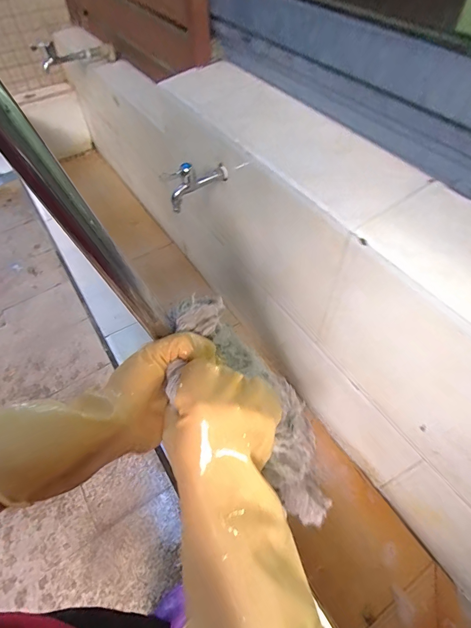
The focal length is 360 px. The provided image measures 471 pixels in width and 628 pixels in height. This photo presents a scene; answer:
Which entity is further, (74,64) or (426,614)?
(74,64)

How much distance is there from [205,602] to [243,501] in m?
0.062

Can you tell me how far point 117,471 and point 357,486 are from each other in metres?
0.918

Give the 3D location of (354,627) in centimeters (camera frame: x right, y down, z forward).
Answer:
(22.7, 59.6, 67.8)

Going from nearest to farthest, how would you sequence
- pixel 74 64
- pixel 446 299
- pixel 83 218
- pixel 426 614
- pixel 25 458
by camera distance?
pixel 83 218
pixel 25 458
pixel 446 299
pixel 426 614
pixel 74 64

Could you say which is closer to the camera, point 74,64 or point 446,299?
point 446,299

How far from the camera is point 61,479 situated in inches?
11.37

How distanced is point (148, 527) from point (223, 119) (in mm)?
1274

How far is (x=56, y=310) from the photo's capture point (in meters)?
1.862

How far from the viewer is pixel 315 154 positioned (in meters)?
0.627

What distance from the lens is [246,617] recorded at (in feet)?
0.737

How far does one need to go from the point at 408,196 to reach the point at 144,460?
50.05 inches

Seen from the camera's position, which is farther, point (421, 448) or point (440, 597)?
point (440, 597)

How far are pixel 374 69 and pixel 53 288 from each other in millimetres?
1881

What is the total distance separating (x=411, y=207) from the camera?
1.678ft

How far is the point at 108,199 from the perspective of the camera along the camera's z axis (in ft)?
5.192

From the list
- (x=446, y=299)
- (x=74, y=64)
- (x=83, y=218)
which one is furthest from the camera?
(x=74, y=64)

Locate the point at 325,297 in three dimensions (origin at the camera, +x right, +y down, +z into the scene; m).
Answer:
(0.165, -0.031, 0.658)

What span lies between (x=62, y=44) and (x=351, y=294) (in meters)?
1.755

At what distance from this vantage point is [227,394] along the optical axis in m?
0.260

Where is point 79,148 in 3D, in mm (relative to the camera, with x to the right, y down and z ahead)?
(-764, -811, 1754)

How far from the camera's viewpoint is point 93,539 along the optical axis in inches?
48.21

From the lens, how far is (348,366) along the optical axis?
67.8 centimetres
